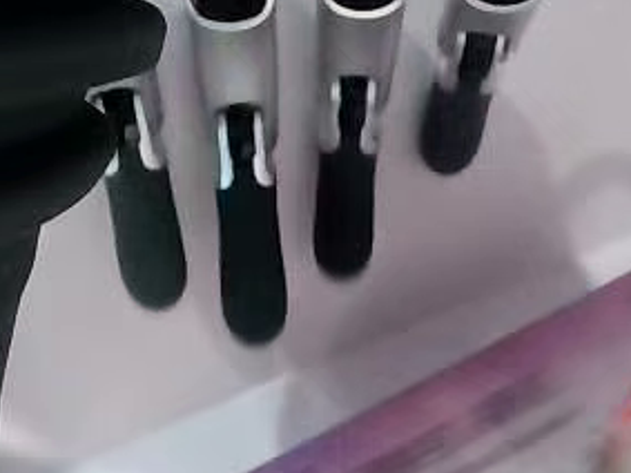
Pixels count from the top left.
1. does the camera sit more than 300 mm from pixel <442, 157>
No
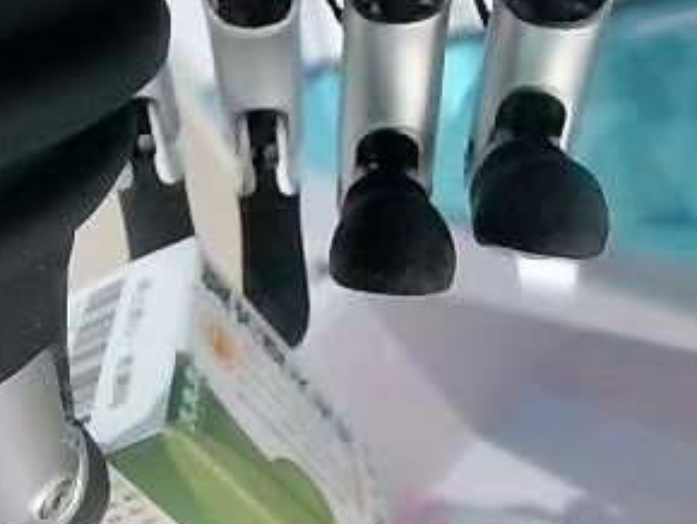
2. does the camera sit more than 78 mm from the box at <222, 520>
Yes
